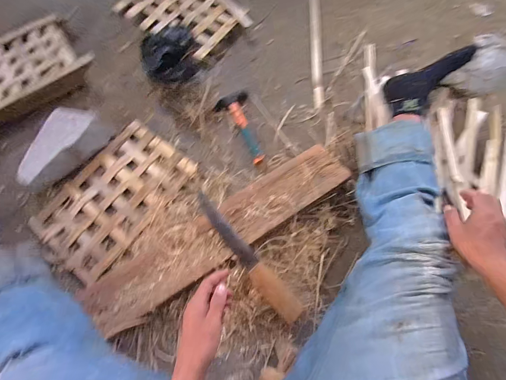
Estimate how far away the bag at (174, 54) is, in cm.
69.6
